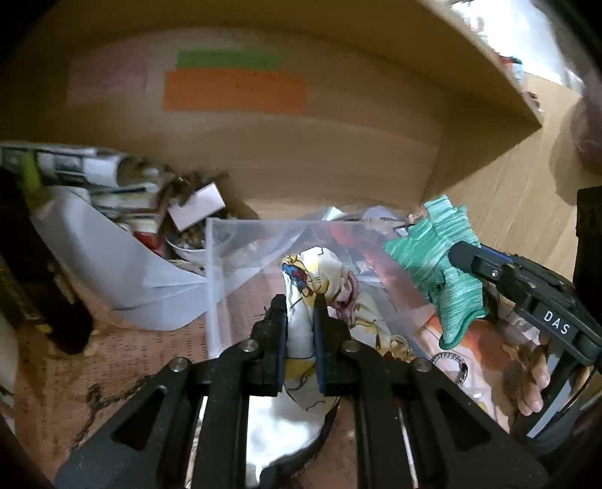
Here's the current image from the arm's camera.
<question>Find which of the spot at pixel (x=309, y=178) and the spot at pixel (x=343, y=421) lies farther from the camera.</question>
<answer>spot at pixel (x=309, y=178)</answer>
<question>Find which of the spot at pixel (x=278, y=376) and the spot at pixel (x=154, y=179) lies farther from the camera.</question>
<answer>spot at pixel (x=154, y=179)</answer>
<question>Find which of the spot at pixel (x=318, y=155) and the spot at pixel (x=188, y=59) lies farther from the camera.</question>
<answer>spot at pixel (x=318, y=155)</answer>
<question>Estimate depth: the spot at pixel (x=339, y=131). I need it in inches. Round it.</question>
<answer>14</answer>
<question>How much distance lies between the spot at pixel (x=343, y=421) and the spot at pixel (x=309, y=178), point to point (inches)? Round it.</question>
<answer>14</answer>
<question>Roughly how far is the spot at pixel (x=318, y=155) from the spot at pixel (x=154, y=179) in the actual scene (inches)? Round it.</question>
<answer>10</answer>
